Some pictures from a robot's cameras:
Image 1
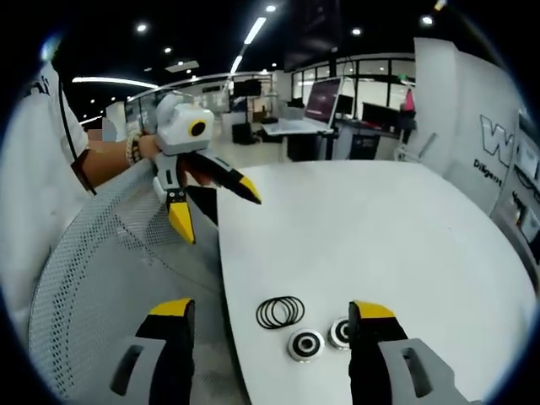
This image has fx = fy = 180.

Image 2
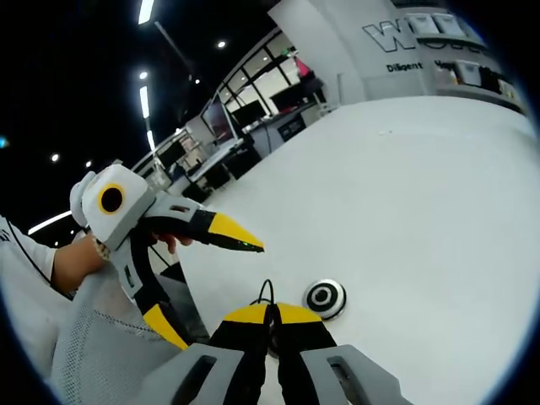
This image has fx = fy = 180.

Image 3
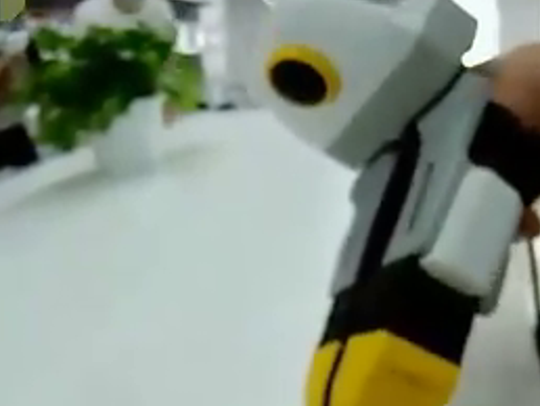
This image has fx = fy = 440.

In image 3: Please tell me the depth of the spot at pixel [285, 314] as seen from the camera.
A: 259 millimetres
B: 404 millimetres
A
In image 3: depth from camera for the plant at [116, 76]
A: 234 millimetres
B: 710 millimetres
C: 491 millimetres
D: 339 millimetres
B
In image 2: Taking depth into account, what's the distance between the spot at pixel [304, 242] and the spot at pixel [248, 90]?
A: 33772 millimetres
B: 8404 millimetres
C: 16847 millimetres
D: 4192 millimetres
D
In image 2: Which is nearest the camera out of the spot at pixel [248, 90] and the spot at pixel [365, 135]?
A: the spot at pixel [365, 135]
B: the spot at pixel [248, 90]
A
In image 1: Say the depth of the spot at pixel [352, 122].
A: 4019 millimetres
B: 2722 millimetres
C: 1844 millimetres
C
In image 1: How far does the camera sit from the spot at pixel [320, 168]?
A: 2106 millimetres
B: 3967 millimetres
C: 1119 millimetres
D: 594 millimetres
D
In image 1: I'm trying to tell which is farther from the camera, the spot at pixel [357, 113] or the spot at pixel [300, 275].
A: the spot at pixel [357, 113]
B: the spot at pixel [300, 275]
A
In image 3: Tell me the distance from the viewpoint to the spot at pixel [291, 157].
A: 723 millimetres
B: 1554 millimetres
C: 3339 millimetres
A
